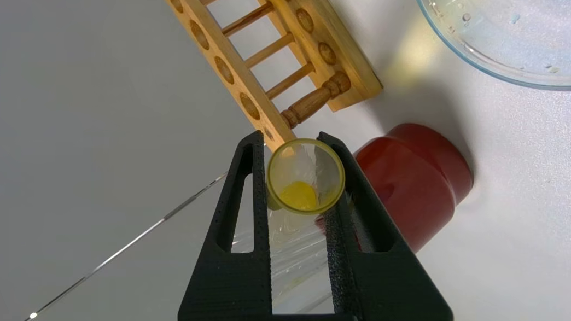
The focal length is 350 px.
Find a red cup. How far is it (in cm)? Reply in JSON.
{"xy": [412, 163], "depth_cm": 22.5}
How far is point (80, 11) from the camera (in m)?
0.407
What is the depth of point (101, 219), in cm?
40.7
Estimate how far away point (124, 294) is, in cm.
41.1
